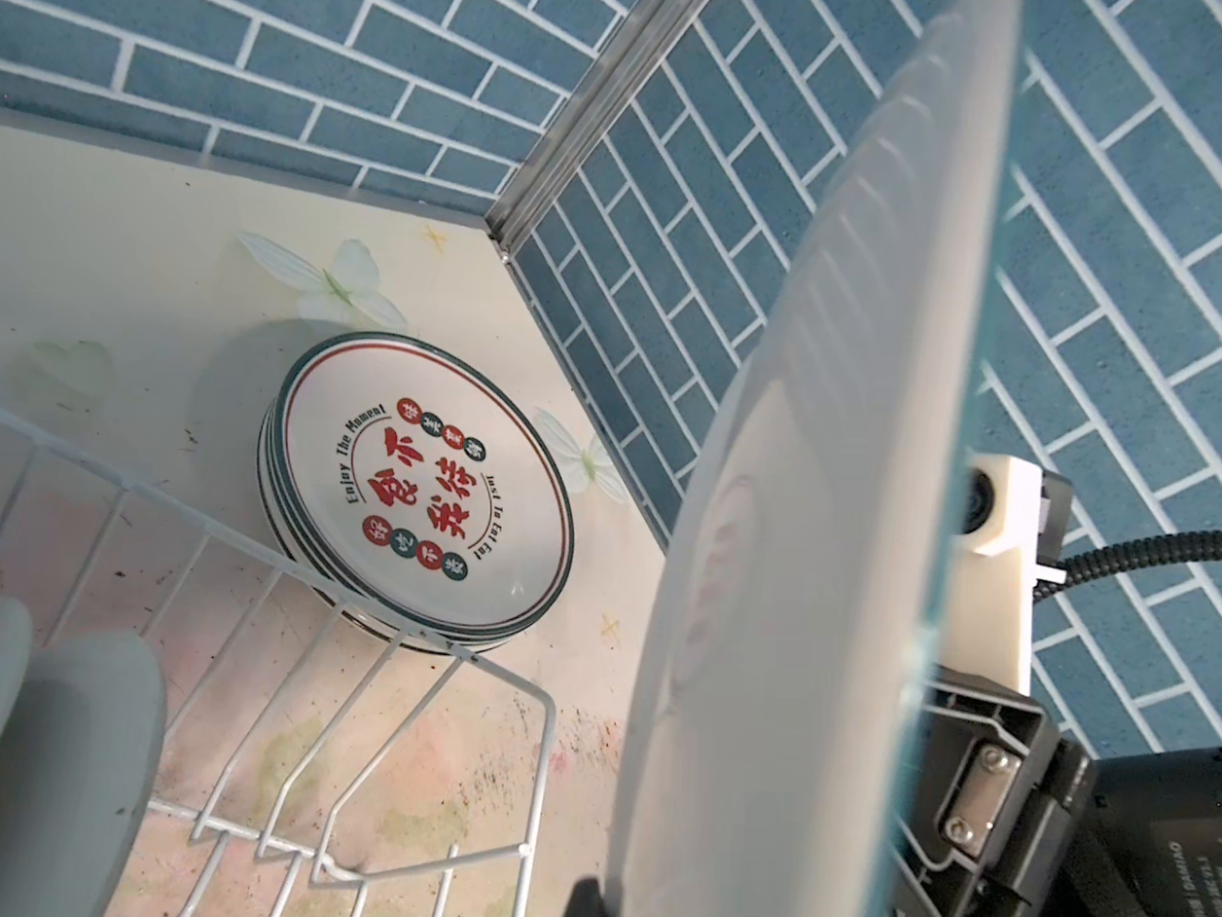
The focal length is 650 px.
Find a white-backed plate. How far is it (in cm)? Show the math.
Pixel: (420, 490)
Edges: (281, 394), (567, 574)
Size in the image = √((567 − 281)² + (574 − 394)²) = 338 px
True size ≈ 19.4 cm
Depth = focal length × true size ÷ size in the image = 650 × 19.4 ÷ 338 = 37.3 cm
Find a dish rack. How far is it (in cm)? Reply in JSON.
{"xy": [213, 575], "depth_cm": 33.1}
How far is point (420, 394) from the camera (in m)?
0.437
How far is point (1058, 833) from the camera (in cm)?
18.8
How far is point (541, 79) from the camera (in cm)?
59.7
